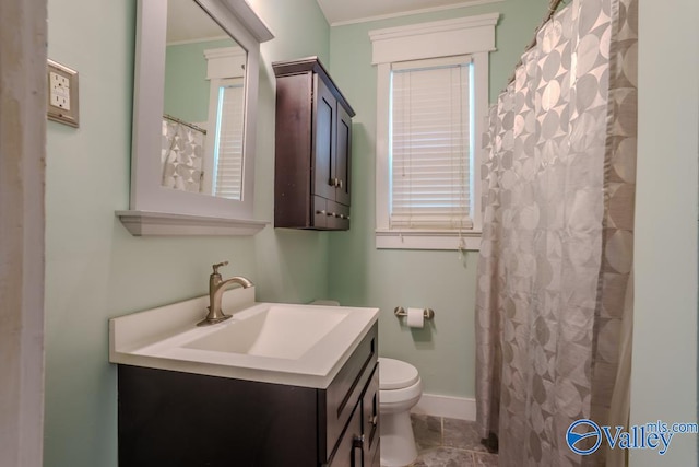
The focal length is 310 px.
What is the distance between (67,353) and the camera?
2.16ft

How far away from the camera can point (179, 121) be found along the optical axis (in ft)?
3.10

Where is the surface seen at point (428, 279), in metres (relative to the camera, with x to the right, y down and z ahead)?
(0.54, 0.31, 2.13)

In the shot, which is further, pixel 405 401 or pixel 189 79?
pixel 405 401

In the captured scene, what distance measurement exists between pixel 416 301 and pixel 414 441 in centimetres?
80

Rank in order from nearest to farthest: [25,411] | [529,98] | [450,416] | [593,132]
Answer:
[25,411]
[593,132]
[529,98]
[450,416]

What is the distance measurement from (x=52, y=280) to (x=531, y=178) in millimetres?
1532

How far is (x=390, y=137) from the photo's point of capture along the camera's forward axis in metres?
2.23

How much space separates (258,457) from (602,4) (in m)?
1.44

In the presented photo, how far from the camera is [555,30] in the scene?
1151mm

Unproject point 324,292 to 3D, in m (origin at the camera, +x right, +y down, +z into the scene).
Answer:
(-0.18, 0.42, 2.27)

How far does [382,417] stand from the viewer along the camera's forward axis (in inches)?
65.2

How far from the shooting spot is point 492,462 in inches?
64.8

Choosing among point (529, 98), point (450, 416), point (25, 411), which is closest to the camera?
point (25, 411)

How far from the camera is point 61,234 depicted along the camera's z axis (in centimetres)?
65

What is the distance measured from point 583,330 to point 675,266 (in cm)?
48

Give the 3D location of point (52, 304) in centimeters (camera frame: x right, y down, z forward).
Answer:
(-59, 14, 63)

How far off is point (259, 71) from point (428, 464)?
207cm

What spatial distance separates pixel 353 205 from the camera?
89.6 inches

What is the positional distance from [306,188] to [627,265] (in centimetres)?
117

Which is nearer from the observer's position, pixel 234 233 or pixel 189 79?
pixel 189 79

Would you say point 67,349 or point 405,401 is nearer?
point 67,349

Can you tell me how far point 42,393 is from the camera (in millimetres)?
281
